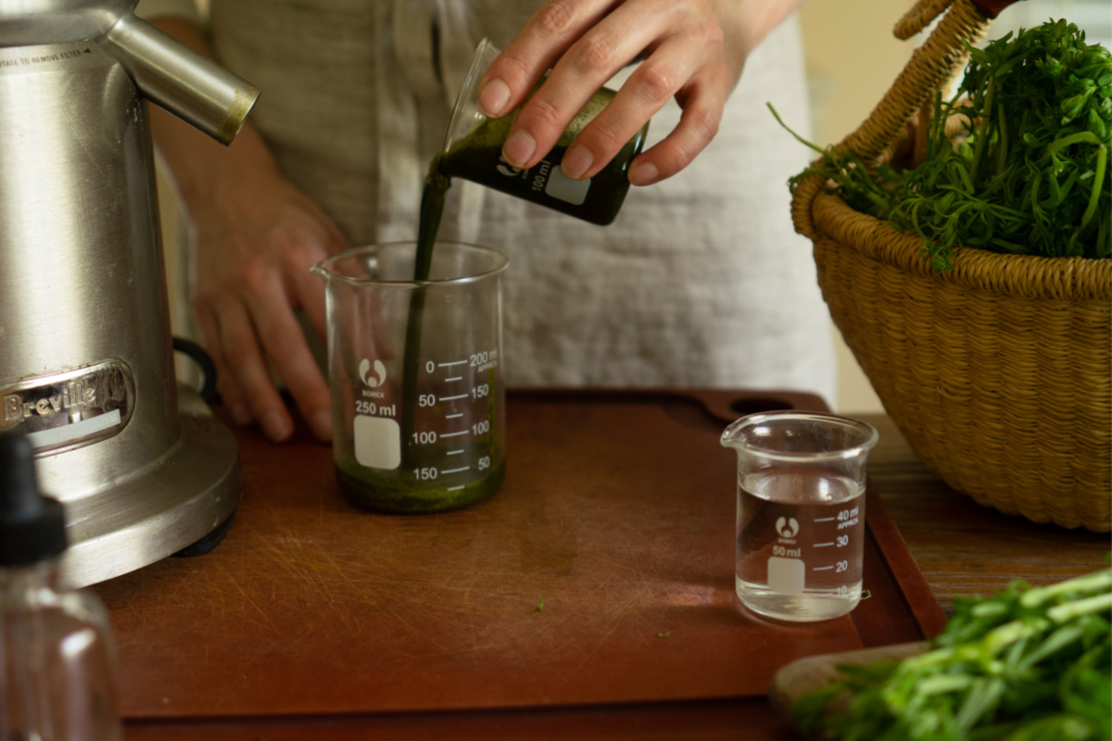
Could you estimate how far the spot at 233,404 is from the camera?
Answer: The depth is 76.7 cm.
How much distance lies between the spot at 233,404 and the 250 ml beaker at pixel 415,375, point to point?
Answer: My estimate is 15.4 cm.
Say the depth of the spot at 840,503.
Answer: That's 56.5 cm.
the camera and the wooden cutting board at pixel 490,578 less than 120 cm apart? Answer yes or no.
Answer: Yes
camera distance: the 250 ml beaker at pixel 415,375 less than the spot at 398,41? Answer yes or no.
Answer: Yes
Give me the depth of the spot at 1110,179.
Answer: It's roughly 57.8 cm from the lens.
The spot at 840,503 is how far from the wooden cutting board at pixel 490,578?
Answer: It's about 13.3 cm.
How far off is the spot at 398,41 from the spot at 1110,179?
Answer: approx 34.7 cm
